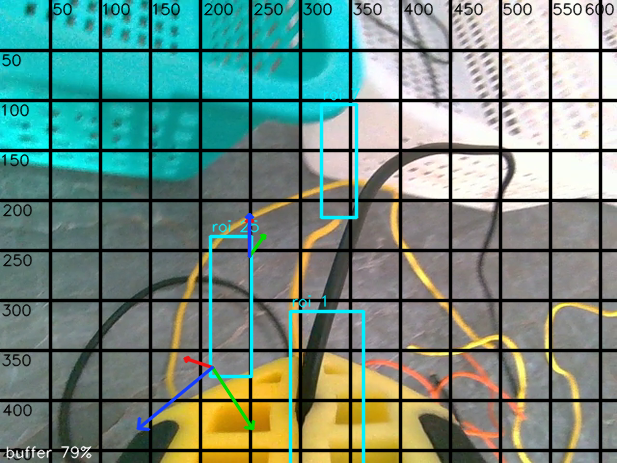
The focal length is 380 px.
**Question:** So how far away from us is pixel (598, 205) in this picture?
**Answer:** 432 mm

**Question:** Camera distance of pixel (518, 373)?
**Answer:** 264 mm

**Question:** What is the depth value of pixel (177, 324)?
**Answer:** 175 mm

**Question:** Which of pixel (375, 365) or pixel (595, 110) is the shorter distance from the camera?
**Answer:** pixel (375, 365)

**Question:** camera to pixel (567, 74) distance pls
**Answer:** 308 mm

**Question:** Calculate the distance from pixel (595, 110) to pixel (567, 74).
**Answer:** 42 mm

